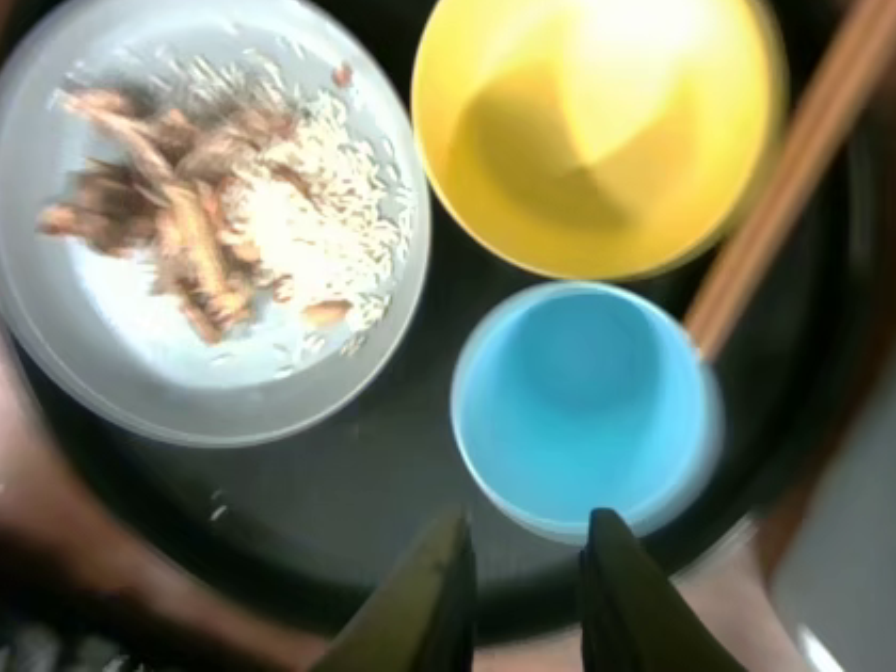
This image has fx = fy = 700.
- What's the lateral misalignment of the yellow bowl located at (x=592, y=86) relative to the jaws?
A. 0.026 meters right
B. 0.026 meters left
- A
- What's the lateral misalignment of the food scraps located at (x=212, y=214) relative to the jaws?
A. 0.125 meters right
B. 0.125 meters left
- B
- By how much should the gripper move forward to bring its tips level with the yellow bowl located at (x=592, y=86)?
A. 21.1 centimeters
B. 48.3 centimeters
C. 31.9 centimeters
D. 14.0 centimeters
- A
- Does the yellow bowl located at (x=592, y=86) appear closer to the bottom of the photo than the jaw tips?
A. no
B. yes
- A
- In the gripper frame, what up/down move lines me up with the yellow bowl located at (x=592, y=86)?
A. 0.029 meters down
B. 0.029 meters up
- B
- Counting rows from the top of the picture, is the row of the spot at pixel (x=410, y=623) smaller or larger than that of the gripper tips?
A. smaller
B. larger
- B
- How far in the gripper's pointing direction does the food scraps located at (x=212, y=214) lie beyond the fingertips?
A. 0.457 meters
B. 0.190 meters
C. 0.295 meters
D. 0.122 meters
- B
